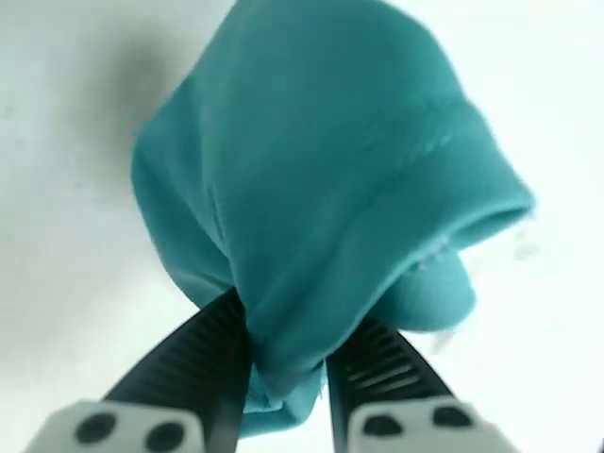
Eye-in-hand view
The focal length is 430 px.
(1) how far apart the spot at pixel x=540, y=243 and the spot at pixel x=64, y=289
Give it in metres.
Solution: Estimated: 0.344 meters.
(2) Need depth of the spot at pixel x=64, y=289 from the camera. Give it in metres.
Solution: It's 0.251 meters away.
(3) Does the camera see the spot at pixel x=597, y=310 from a shorter distance than the spot at pixel x=104, y=368? (yes/no)
Solution: No
